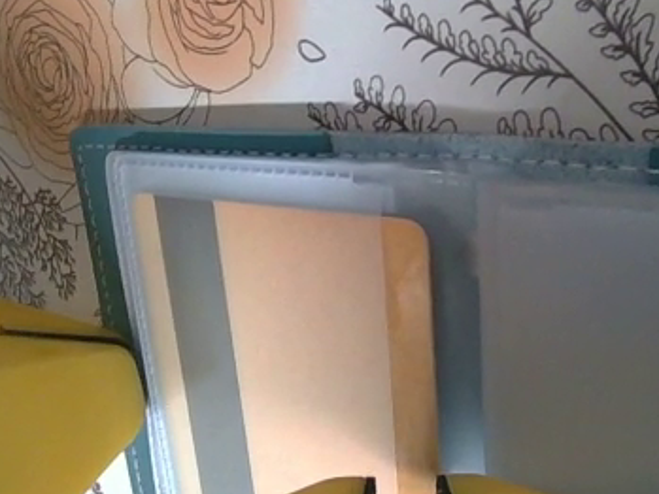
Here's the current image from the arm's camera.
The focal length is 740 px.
The camera sees pixel (238, 483) at a depth of 12.1 cm.
Of pixel (597, 36) and pixel (327, 106), the more remote from the camera is pixel (327, 106).
Straight-line distance, pixel (327, 106) to the orange credit card at (301, 344): 3.3 cm.
The depth of the orange credit card at (301, 344) is 10.2 cm.
Relative to the camera, pixel (53, 306) is deeper than pixel (261, 121) by 4.9 cm.
The distance of pixel (53, 306) from pixel (261, 121) is about 7.5 cm.
From the look of it, pixel (259, 312) is 10.6 cm from the camera.
